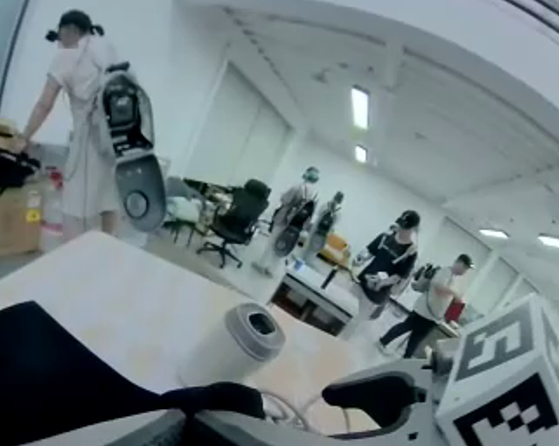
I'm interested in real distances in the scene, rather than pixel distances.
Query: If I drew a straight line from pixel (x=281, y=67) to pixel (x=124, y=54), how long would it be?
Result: About 2.55 meters
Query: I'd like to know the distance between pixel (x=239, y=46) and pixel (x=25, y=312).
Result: About 4.02 meters
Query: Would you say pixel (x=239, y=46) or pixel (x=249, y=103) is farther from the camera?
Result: Pixel (x=249, y=103)
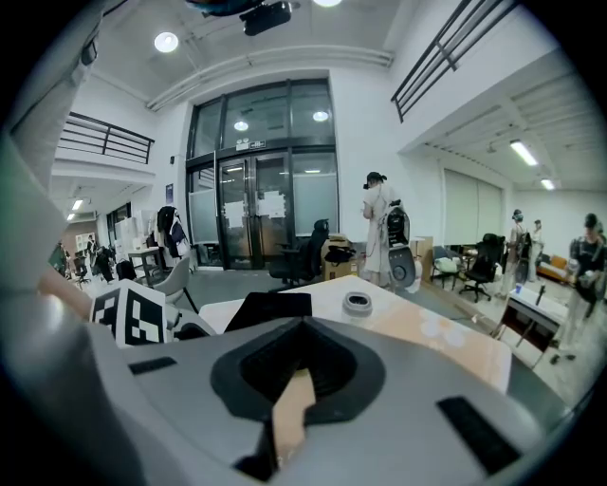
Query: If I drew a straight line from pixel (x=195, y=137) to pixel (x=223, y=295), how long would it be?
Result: About 3.82 meters
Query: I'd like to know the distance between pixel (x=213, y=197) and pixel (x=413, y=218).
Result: About 4.16 meters
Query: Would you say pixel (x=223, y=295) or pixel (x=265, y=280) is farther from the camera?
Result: Pixel (x=265, y=280)
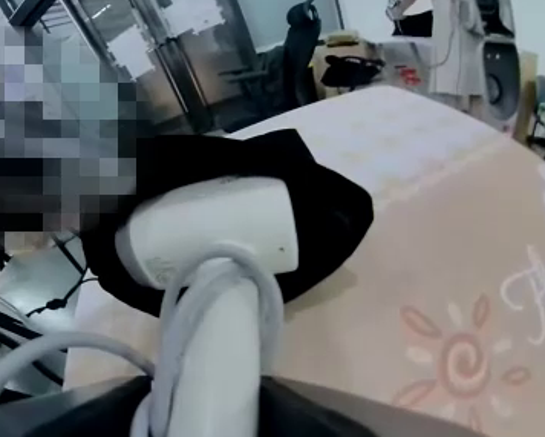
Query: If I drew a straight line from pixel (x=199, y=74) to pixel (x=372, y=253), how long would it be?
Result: About 2.81 meters
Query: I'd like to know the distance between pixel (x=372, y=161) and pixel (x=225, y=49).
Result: About 2.57 meters
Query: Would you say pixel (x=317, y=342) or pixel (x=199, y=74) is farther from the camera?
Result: Pixel (x=199, y=74)
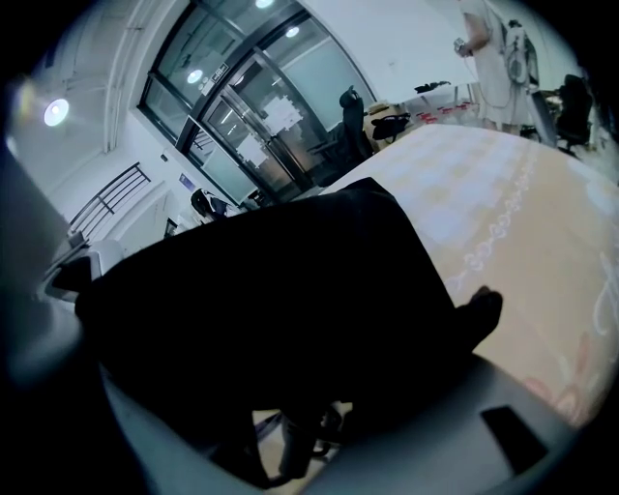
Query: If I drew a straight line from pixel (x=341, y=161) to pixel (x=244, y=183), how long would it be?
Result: About 2.48 meters
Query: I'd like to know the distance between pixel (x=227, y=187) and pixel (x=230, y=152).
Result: About 0.89 meters
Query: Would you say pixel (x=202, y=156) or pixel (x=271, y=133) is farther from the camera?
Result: Pixel (x=202, y=156)
